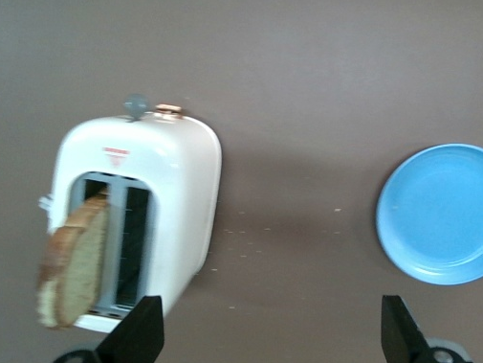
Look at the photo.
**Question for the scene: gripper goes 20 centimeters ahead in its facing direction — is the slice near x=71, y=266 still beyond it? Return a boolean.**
false

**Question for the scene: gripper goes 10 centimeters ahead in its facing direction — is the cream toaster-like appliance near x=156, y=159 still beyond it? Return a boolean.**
true

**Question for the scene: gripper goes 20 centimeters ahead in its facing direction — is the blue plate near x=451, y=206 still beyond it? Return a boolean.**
true

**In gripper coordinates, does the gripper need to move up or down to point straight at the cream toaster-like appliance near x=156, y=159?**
up

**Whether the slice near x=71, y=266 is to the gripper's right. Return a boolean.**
false

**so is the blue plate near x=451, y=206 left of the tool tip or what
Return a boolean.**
false

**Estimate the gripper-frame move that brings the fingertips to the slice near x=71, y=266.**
left: 18.5 centimeters, down: 4.1 centimeters, forward: 15.0 centimeters

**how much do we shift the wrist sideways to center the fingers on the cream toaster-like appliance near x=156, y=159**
left: 12.3 centimeters

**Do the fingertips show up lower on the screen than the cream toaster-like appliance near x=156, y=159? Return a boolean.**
true

